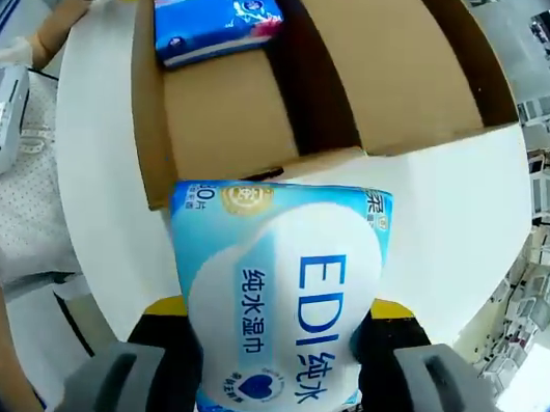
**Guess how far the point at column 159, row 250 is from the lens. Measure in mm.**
Maybe 210 millimeters.

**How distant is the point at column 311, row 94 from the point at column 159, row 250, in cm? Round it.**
About 22 centimeters.

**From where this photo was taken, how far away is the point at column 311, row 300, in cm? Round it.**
It's roughly 7 centimeters from the lens.

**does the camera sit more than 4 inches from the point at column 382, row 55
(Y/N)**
Y

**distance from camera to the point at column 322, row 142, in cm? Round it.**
I'd say 20 centimeters.

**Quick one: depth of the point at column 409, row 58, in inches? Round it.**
5 inches or so.

